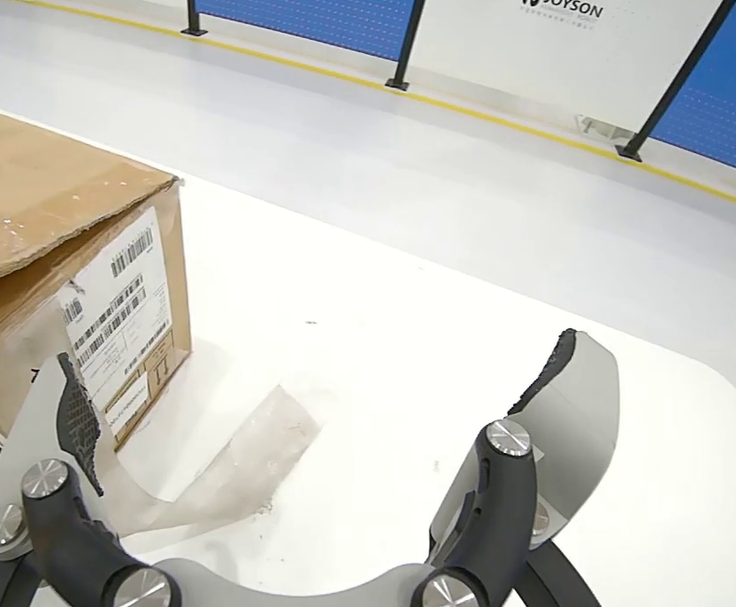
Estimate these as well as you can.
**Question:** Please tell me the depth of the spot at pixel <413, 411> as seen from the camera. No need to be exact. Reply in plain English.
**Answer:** It's 34 centimetres away.

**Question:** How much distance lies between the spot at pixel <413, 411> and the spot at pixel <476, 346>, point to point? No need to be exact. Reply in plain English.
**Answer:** My estimate is 10 centimetres.

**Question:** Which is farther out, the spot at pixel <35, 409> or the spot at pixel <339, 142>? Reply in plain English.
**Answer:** The spot at pixel <339, 142> is the farther one.

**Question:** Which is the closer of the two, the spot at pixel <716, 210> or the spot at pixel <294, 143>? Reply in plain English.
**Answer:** I'd say the spot at pixel <294, 143>.

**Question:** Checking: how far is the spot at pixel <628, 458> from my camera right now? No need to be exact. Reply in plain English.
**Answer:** Maybe 36 centimetres.

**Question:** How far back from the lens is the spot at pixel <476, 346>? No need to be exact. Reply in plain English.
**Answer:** The depth is 41 centimetres.

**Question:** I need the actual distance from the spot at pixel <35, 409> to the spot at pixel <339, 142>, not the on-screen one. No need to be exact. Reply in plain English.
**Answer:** About 211 centimetres apart.

